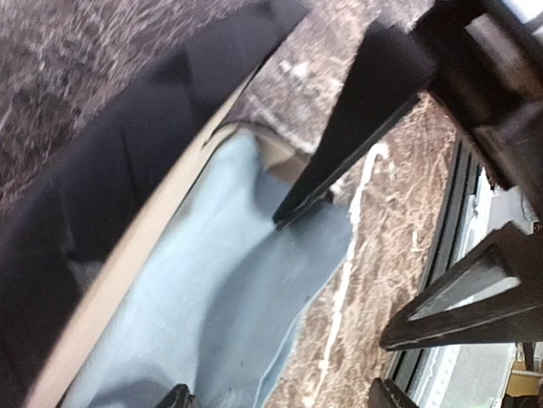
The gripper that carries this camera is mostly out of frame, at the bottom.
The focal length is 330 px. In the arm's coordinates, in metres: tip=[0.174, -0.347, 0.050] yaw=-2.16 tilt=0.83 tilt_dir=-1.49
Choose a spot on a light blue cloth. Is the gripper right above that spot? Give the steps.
Light blue cloth: pixel (206, 318)
Where the gripper would land: (255, 384)
Error right in the picture ≈ -0.009 m
Error up in the picture ≈ 0.023 m
Picture right, in the arm's axes = (cos(yaw), sin(yaw)) = (cos(-2.16), sin(-2.16)) = (-0.556, -0.831)
Picture up, in the arm's axes = (-sin(yaw), cos(yaw)) = (0.831, -0.556)
Move = error right * picture right + error up * picture up = -0.009 * (-0.556, -0.831) + 0.023 * (0.831, -0.556) = (0.024, -0.005) m
Goal = tip + move = (0.174, -0.347) + (0.024, -0.005) = (0.198, -0.352) m
Distance to move = sqrt(0.024^2 + (-0.005)^2) = 0.025 m
Lined up (within 0.02 m)? 0.025 >= 0.02, so no
